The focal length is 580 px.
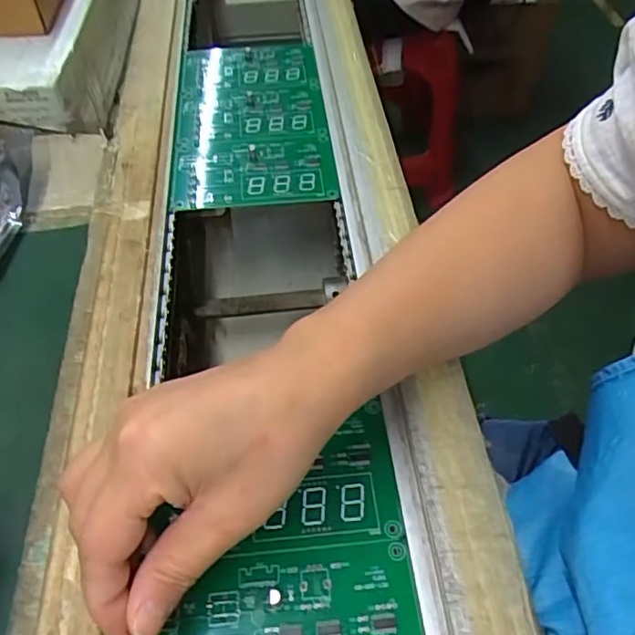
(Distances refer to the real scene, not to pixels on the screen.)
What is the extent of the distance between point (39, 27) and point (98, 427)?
39.9 cm

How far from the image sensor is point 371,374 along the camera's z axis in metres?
0.247

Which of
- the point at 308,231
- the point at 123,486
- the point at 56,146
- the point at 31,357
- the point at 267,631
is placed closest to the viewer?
the point at 123,486

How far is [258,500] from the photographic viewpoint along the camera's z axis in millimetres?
216

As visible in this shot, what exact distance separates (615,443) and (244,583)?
7.62 inches

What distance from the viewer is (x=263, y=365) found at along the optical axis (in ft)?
0.772

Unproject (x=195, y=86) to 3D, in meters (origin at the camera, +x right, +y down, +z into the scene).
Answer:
(-0.111, -0.211, 0.526)

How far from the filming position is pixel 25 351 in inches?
12.75

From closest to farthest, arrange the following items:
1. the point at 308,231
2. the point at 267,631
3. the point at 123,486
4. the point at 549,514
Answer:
1. the point at 123,486
2. the point at 267,631
3. the point at 549,514
4. the point at 308,231

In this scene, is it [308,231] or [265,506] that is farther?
[308,231]

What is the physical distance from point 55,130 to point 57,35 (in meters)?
0.099

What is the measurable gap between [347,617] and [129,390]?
16.1 centimetres

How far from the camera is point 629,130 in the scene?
257 millimetres

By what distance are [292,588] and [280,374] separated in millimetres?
101

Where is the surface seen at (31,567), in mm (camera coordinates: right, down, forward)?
(-125, 110, 252)

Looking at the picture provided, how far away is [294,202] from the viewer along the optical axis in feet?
1.405

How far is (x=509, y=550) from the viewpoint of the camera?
0.254 m

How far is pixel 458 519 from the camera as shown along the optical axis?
0.864ft

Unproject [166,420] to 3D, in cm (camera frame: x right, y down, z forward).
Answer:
(-5.4, 3.7, 20.6)

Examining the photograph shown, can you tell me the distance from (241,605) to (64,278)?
0.225m

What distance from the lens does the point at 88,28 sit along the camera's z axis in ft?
1.869

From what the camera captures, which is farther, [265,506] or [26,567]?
[26,567]

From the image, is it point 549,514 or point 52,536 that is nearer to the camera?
point 52,536
